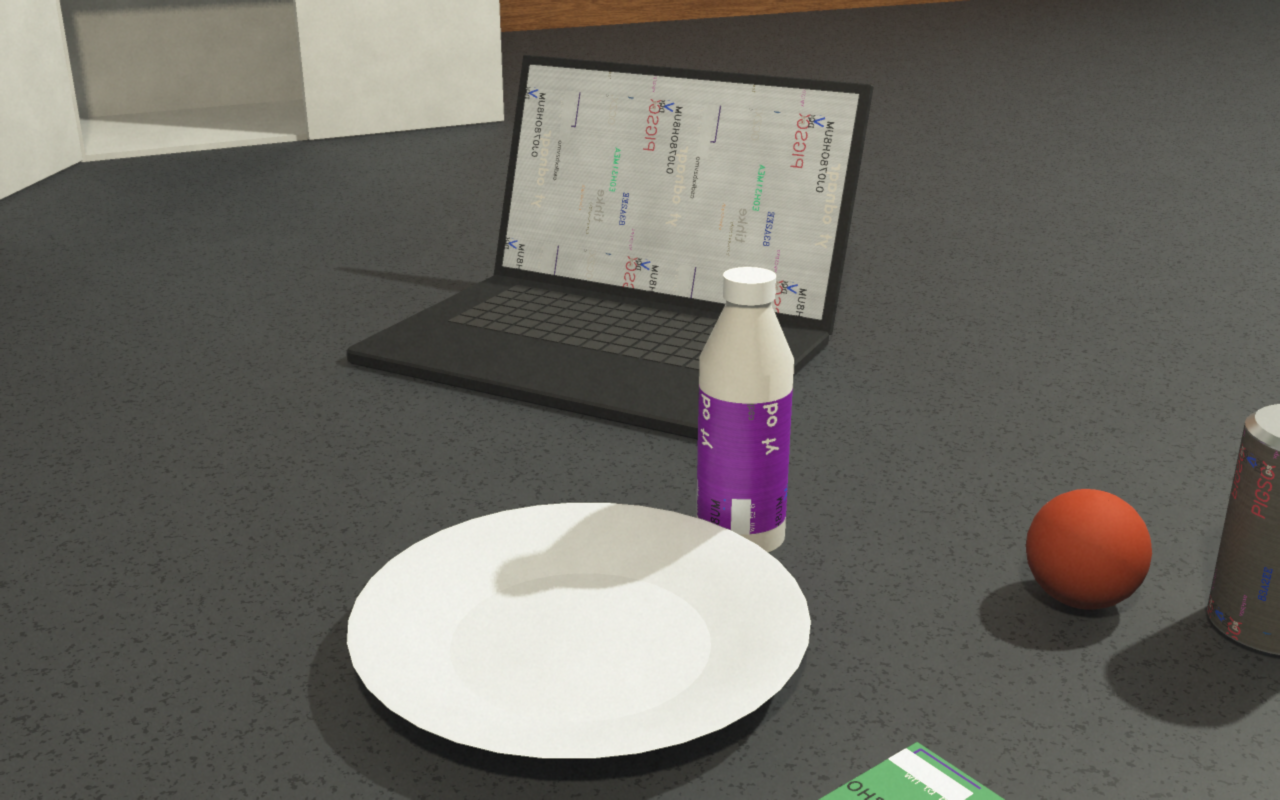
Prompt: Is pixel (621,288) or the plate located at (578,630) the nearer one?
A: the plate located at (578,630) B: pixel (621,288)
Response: A

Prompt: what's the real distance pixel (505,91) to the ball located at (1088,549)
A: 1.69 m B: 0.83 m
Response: A

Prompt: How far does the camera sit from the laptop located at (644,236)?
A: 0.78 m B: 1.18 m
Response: B

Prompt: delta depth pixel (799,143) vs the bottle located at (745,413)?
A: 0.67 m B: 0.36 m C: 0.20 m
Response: B

